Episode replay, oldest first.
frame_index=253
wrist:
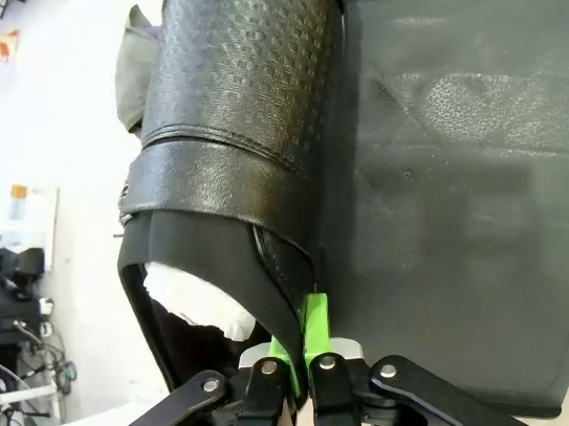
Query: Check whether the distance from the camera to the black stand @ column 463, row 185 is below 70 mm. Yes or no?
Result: No.
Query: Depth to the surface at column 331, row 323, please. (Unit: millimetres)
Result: 211 mm.
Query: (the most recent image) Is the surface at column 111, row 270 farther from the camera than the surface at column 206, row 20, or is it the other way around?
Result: The surface at column 111, row 270.
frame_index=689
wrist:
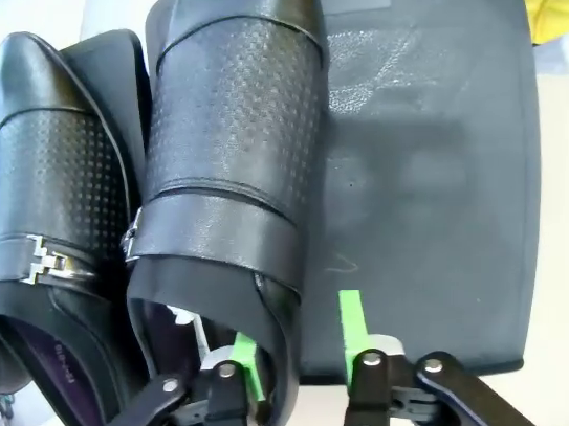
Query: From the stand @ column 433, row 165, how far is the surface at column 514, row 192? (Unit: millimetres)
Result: 49 mm.
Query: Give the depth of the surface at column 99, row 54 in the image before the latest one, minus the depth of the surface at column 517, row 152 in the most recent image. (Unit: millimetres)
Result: 1850 mm.
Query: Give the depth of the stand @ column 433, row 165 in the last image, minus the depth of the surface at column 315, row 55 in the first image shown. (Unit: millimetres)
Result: 58 mm.
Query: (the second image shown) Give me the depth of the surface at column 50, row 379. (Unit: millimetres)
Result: 194 mm.
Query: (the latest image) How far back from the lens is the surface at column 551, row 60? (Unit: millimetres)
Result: 962 mm.
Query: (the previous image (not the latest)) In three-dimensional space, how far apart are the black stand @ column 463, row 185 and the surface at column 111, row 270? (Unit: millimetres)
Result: 1879 mm.
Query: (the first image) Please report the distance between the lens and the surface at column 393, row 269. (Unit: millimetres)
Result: 190 mm.
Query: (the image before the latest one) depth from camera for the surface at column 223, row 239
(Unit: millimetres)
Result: 104 mm.
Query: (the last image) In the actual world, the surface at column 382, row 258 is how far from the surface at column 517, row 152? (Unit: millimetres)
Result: 95 mm.
